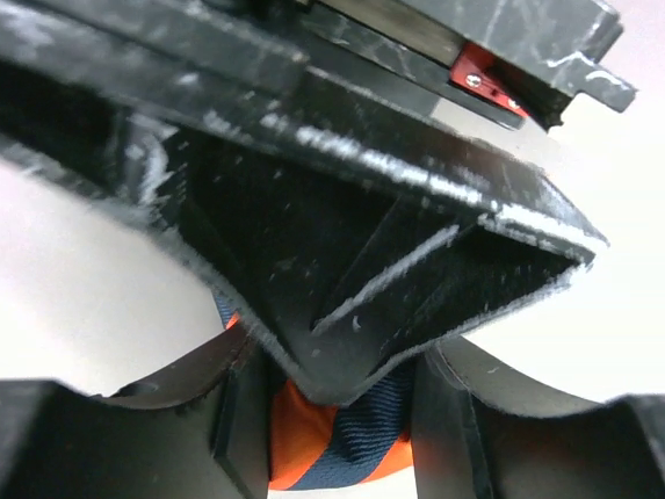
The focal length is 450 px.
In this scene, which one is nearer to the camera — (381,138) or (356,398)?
(381,138)

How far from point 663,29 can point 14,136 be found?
0.187m

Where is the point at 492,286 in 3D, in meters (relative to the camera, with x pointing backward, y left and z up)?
(-0.080, -0.028, -0.006)

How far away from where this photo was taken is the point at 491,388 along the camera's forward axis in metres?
0.074

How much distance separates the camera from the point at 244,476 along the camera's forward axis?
0.081m

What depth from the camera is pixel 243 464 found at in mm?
82

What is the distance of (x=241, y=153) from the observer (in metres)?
0.063

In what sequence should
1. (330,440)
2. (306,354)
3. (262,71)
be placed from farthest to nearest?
(330,440) > (306,354) > (262,71)

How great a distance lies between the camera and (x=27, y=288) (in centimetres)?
15.9

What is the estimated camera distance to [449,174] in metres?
0.056

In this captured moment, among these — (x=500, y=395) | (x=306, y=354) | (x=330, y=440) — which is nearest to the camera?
(x=500, y=395)

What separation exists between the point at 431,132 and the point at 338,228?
0.071 ft

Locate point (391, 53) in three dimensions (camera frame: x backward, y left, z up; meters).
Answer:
(-0.071, -0.009, 0.031)

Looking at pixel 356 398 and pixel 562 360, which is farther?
pixel 562 360

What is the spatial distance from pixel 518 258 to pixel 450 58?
0.114 feet

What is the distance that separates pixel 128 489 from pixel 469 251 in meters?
0.062

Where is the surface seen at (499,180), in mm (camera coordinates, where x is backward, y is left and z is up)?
(-63, -23, 10)

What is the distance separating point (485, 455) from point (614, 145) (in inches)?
5.48

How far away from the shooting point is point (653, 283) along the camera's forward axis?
0.157 meters

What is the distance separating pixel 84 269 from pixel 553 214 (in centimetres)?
15.1

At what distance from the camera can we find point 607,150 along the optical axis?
0.501 ft

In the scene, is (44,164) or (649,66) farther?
(649,66)

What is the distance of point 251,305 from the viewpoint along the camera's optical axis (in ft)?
0.255
